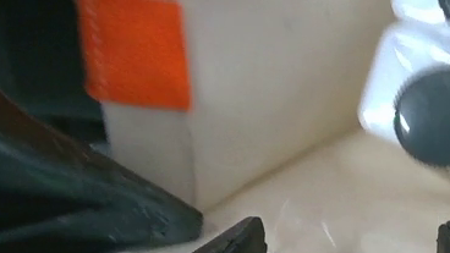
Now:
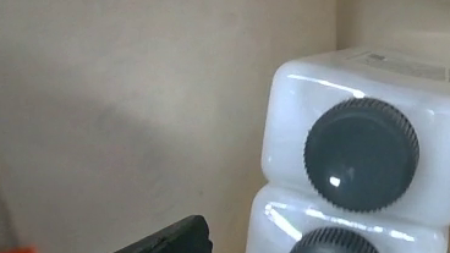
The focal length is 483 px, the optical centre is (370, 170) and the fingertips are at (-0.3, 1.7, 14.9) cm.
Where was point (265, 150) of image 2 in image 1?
out of view
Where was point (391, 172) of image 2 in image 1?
out of view
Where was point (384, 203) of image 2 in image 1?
out of view
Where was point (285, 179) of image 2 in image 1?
[412, 15]
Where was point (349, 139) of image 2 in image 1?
out of view
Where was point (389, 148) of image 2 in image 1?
out of view
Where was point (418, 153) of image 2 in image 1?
out of view
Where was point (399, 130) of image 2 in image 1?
out of view
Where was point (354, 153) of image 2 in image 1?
out of view
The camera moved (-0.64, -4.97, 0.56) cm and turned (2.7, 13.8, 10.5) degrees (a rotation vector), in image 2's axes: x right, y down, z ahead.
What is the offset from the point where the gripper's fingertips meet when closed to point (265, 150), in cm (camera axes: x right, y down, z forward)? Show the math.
Same point in image 1: out of view, so can't triangulate
Depth by eye ≈ 17.1 cm
Right of the camera = (x - centre x) · depth / focal length = (265 - 370) · 17.1 / 483 = -3.7 cm
Down from the camera = (y - centre y) · depth / focal length = (150 - 170) · 17.1 / 483 = -0.7 cm
Offset = (right, down, depth) - fingertips = (-3.7, -0.7, 17.1) - (-0.3, 1.7, 14.9) = (-3.4, -2.4, 2.2) cm
Between the fingers? no
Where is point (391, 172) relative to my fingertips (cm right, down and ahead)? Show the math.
Same point in image 1: out of view, so can't triangulate
Depth by eye ≈ 14.7 cm
Right of the camera = (x - centre x) · depth / focal length = (391 - 370) · 14.7 / 483 = 0.6 cm
Down from the camera = (y - centre y) · depth / focal length = (172 - 170) · 14.7 / 483 = 0.1 cm
Offset = (right, down, depth) - fingertips = (0.6, 0.1, 14.7) - (-0.3, 1.7, 14.9) = (0.9, -1.6, -0.2) cm
Between the fingers? maybe
